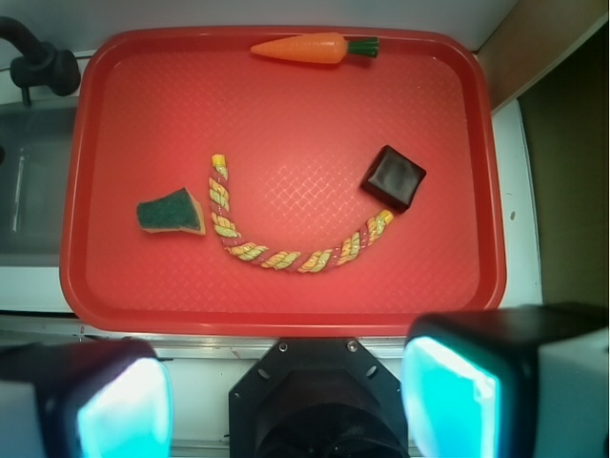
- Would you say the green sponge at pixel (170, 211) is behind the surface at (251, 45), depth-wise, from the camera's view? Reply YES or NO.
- NO
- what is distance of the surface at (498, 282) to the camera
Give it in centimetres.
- about 28.4 centimetres
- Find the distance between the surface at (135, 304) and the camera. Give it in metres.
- about 0.279 metres
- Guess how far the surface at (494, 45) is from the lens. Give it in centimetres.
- about 29.8 centimetres
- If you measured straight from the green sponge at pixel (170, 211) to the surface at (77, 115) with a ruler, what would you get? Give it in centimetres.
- about 14.1 centimetres
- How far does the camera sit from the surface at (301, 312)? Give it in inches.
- about 11.2 inches
